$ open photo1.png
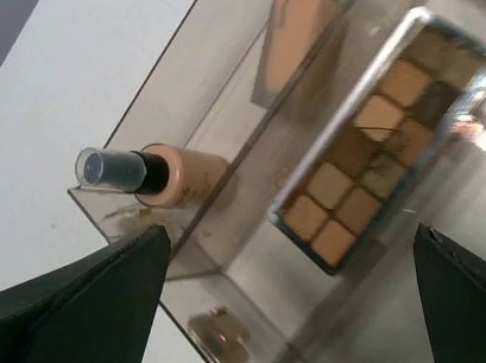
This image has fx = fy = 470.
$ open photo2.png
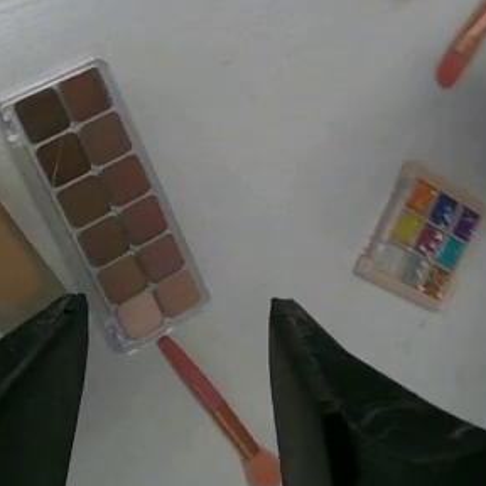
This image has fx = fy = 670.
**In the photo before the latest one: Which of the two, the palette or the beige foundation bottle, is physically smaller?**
beige foundation bottle

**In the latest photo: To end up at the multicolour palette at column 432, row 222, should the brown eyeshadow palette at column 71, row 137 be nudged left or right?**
right

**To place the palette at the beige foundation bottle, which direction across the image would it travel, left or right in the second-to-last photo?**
left

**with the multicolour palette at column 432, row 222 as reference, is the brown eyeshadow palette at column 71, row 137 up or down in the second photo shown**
up

